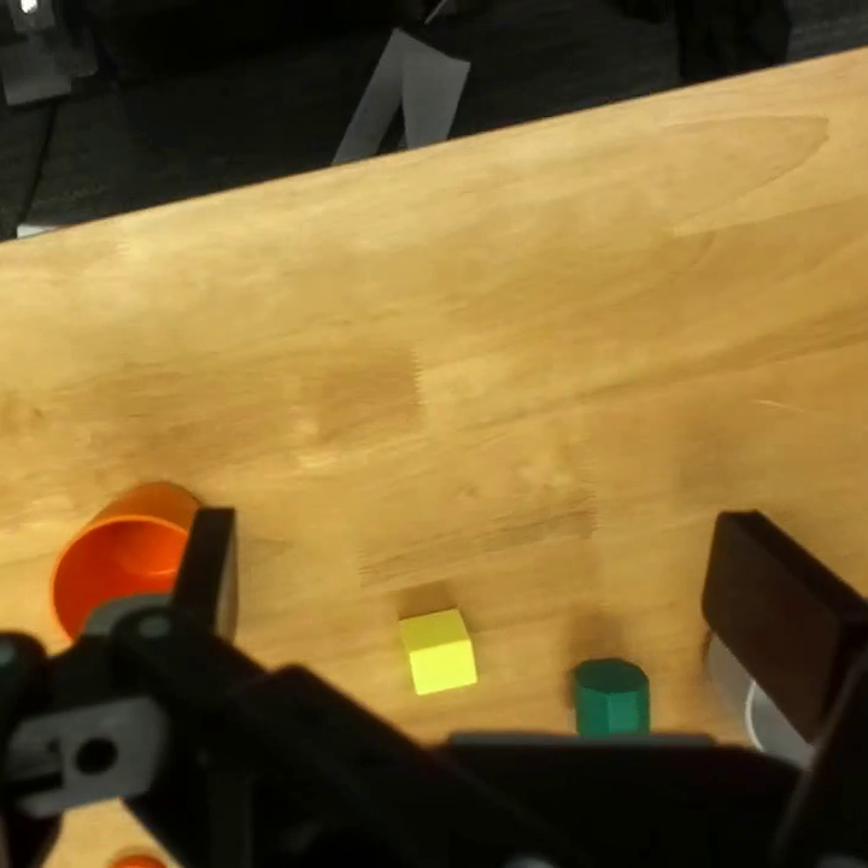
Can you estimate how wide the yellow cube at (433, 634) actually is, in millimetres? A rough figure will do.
34 millimeters.

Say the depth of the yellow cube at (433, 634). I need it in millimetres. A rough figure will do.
480 millimeters.

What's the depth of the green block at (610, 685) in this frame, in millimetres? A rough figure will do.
483 millimeters.

